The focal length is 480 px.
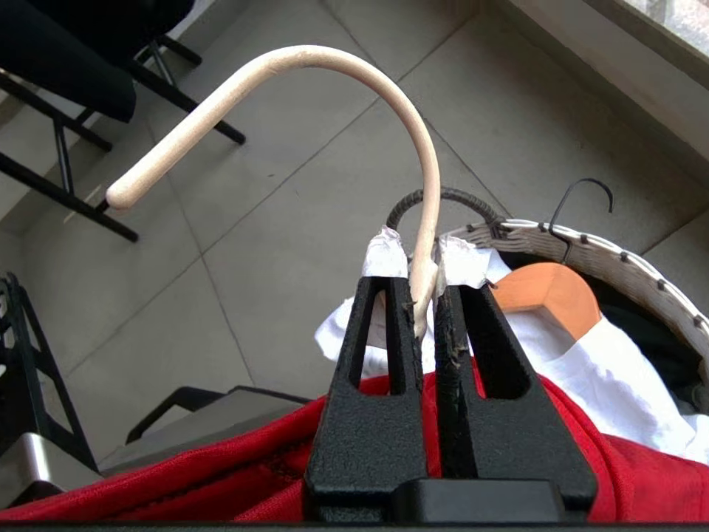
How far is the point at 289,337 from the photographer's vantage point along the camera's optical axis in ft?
3.287

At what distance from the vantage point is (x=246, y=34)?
137.8 centimetres

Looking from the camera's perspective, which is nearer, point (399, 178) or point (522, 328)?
point (522, 328)

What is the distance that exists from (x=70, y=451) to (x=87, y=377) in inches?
34.62

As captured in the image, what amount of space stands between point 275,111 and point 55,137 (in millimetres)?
605

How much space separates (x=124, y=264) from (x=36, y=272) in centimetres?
42.1

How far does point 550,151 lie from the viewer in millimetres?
846

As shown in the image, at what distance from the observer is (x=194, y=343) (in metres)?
1.124

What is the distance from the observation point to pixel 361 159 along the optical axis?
1.048 m

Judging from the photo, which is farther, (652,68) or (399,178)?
(399,178)

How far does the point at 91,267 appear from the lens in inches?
55.51

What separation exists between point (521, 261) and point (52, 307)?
1.419 m

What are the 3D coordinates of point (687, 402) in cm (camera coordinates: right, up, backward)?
(31.0, -12.7, -42.4)

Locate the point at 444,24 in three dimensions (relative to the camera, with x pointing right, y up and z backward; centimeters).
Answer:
(20.0, 53.3, -104.2)

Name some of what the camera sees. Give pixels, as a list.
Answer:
- pale stiff hanger hook (318, 58)

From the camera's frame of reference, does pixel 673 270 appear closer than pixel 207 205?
Yes

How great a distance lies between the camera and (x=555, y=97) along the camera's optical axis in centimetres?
87.0

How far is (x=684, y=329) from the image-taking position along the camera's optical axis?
0.407m
